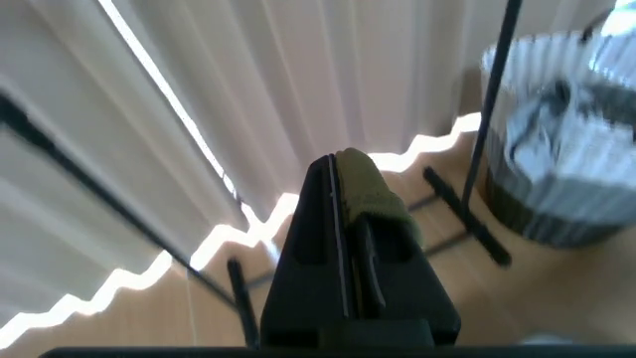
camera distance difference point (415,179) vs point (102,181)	0.374 metres
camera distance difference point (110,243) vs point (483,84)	0.158 metres
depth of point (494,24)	0.942 metres
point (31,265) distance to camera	0.919 metres
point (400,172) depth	1.182 metres
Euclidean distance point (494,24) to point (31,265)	1.494 metres
